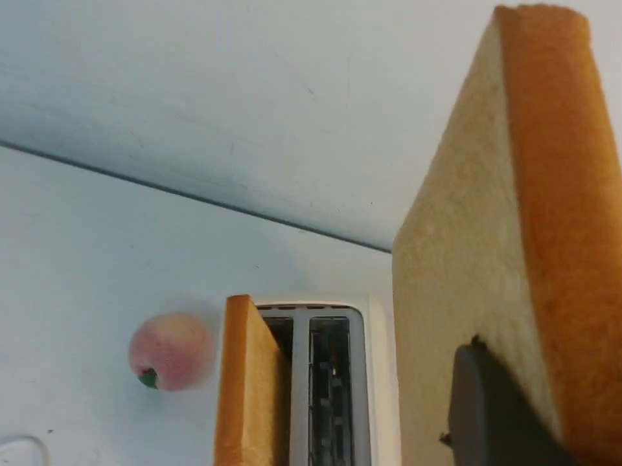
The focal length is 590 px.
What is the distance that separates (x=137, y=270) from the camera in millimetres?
584

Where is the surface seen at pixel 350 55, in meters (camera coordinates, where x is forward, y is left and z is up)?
(0.473, -0.032, 0.142)

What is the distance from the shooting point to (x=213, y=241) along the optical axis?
1.981 feet

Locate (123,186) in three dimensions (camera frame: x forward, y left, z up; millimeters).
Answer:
(650, 210, 53)

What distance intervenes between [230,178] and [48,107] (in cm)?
20.5

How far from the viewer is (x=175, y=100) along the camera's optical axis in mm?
555

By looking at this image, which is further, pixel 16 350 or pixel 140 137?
pixel 140 137

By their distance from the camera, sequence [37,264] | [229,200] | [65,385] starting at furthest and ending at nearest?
[229,200] > [37,264] > [65,385]

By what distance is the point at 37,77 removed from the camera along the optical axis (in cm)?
57.6

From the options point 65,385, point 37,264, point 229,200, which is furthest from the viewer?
point 229,200

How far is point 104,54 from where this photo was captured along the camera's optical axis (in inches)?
20.79

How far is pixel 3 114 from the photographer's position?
63.9 cm

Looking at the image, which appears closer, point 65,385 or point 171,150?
point 65,385

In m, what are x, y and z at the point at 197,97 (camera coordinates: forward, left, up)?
(0.544, 0.105, 0.127)

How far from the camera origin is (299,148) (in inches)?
22.29

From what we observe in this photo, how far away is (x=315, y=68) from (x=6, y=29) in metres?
0.292

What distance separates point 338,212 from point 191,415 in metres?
0.258

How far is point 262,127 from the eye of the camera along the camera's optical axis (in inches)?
21.89

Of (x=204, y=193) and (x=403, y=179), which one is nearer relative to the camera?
(x=403, y=179)

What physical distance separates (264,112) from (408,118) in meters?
0.131

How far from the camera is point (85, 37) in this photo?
1.696ft

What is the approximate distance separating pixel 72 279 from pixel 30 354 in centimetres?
8.3

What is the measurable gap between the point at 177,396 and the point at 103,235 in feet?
0.663
